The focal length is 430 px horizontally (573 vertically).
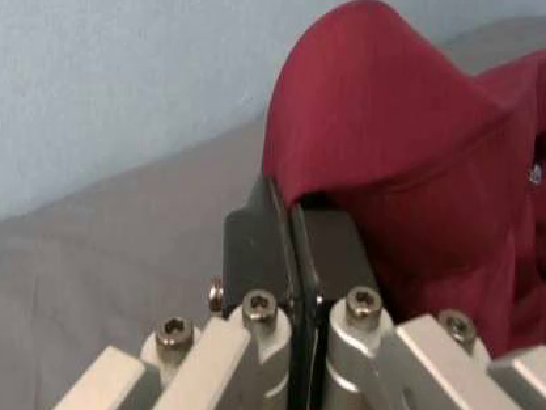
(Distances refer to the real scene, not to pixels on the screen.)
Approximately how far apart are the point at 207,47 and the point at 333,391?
0.421 metres

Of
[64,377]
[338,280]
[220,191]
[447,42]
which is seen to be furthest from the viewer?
[447,42]

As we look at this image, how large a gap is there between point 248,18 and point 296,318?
420mm

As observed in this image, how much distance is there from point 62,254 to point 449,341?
34.1cm

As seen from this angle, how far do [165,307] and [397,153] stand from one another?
8.47 inches

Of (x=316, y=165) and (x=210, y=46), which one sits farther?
(x=210, y=46)

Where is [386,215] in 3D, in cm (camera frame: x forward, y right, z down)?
(13.4, 3.5, 0.2)

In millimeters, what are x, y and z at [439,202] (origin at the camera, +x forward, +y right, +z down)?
(134, 50, -1)

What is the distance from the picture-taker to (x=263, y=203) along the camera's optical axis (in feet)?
0.425

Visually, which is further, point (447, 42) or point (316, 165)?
point (447, 42)

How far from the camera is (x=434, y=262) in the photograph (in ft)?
0.484

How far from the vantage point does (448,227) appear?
140 millimetres

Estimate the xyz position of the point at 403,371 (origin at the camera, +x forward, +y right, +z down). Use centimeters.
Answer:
(8.1, 2.4, 2.3)

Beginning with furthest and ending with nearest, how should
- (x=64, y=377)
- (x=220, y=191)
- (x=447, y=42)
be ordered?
(x=447, y=42)
(x=220, y=191)
(x=64, y=377)

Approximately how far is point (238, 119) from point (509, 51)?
0.350m

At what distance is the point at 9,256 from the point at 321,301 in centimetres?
35.3

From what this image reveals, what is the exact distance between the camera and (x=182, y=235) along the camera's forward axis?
352mm

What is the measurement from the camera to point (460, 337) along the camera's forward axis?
88 millimetres

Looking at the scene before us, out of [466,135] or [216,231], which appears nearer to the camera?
[466,135]

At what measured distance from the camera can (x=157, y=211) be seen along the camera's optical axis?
375mm

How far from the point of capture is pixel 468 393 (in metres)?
0.070

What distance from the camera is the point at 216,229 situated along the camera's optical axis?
354 millimetres

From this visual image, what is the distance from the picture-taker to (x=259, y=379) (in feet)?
0.292
